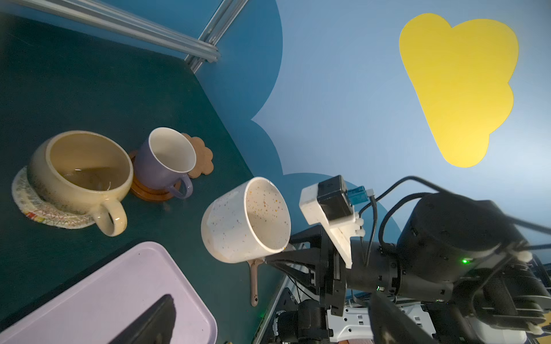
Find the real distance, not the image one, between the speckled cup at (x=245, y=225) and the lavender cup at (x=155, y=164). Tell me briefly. approx 21.8 cm
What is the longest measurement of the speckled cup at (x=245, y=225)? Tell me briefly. Looks like 11.9 cm.
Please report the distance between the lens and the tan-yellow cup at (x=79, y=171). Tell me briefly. The depth is 29.7 cm.
